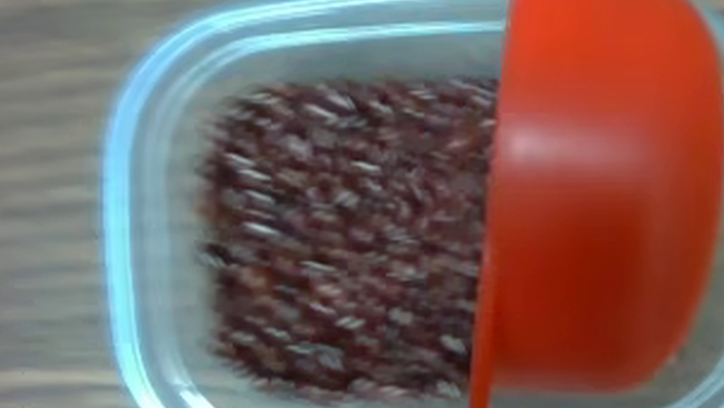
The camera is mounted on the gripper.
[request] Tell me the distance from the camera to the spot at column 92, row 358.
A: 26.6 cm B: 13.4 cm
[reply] A
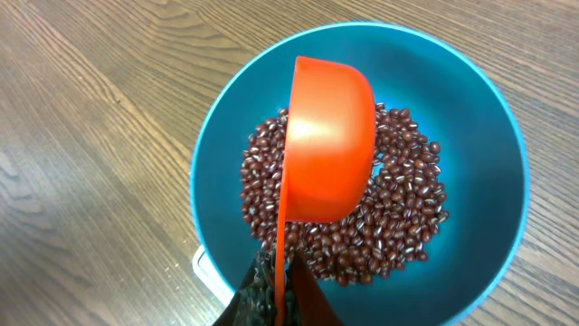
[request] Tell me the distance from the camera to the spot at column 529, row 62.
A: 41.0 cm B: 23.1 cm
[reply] B
